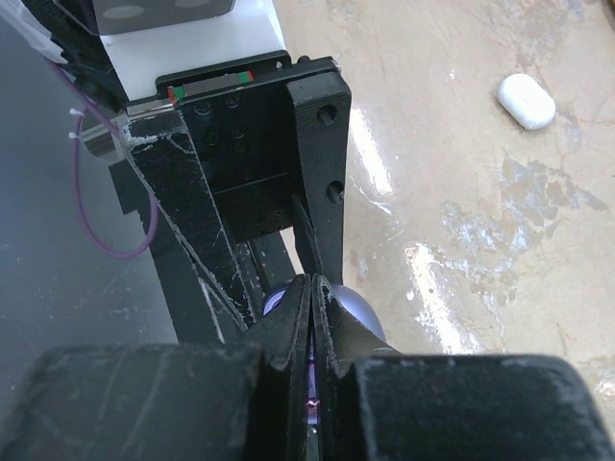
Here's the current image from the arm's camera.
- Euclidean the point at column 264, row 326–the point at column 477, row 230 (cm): 37.2
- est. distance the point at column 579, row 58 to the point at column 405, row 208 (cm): 26.4
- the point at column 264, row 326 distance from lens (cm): 9.2
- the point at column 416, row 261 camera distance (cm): 41.4
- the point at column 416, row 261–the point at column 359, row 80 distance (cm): 22.5
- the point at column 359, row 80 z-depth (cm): 45.0
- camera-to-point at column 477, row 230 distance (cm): 41.1
